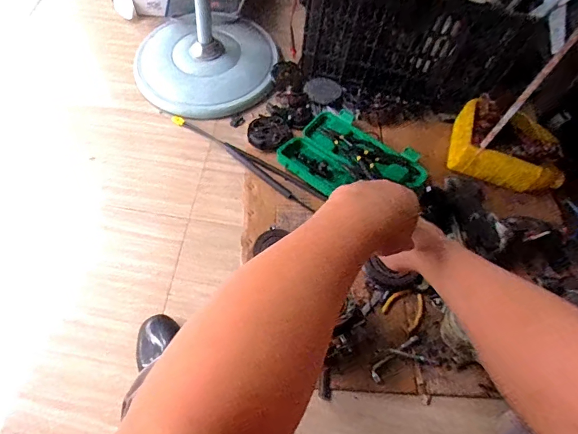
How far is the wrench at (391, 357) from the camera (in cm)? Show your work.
Opposite edges: (416, 335), (374, 381)
Actual span across the view ≈ 11.6 cm
Span in the image = √((416 − 374)² + (381 − 335)²) = 62 px
Focal length ≈ 410 px
Depth = focal length × actual span / span in the image = 410 × 11.6 / 62 = 76.7 cm
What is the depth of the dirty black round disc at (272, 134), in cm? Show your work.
Opposite edges: (246, 134), (293, 134)
Actual span across the view ≈ 11.5 cm
Span in the image = 293 − 246 = 47 px
Depth = focal length × actual span / span in the image = 410 × 11.5 / 47 = 100.3 cm
